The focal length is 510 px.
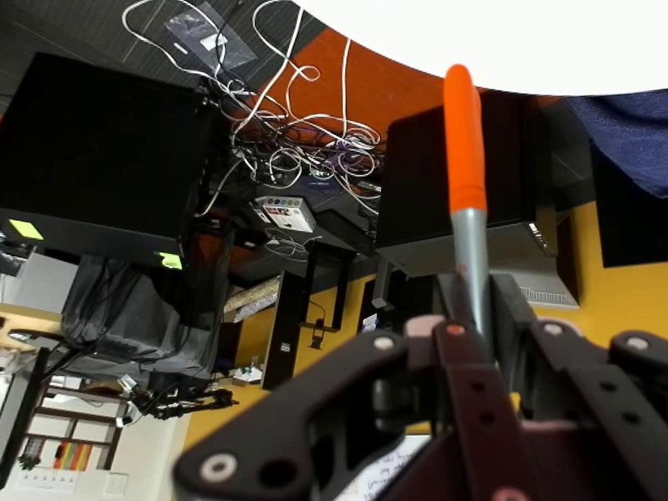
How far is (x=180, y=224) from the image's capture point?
1.421 metres

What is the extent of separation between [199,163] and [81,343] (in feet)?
2.205

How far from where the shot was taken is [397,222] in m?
1.400

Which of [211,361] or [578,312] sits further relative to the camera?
[211,361]

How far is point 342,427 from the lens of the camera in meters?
0.104

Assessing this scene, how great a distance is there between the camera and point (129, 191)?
1429 mm

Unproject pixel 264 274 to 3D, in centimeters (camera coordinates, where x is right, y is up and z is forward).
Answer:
(-41.6, -14.5, 313.3)

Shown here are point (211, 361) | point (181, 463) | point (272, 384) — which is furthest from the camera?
point (272, 384)

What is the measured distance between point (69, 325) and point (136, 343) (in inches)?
7.56

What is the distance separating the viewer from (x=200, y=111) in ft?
5.258

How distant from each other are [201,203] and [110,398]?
3.928ft

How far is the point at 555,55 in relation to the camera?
38.8cm

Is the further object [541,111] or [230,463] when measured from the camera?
[541,111]

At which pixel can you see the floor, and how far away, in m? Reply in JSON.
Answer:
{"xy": [76, 31], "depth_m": 1.453}

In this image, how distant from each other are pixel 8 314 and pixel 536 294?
158.2 centimetres

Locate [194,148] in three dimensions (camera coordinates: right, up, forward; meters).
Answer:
(-0.407, 0.301, 1.548)

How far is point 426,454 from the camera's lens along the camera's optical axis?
8.9 cm

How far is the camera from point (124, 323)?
162.1 cm
